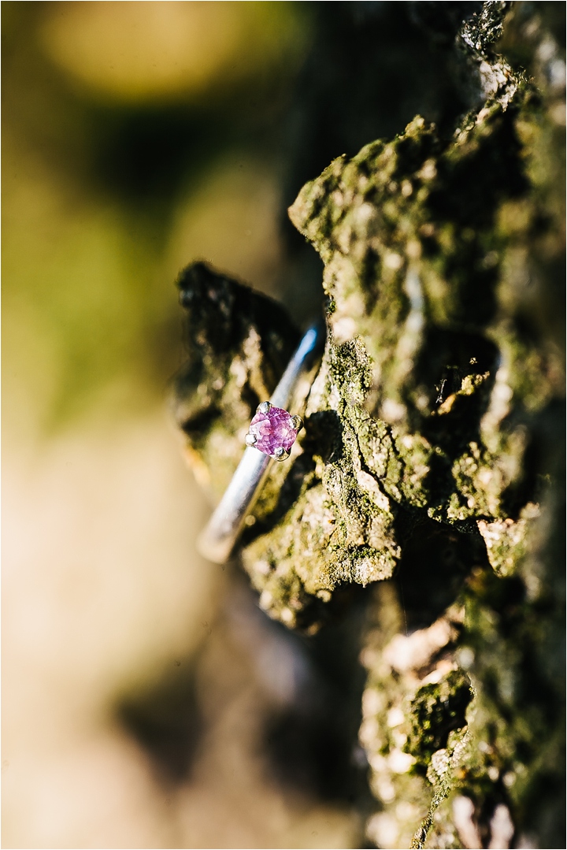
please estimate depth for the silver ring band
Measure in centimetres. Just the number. 4.4
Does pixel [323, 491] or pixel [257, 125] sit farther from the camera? pixel [257, 125]
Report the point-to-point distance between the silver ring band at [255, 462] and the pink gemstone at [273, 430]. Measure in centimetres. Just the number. 0.3
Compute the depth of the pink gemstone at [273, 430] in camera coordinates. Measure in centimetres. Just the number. 4.2
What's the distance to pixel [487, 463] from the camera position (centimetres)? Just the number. 3.6
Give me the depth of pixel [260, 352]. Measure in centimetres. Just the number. 4.9
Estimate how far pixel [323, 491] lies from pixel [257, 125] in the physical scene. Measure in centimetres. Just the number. 4.2
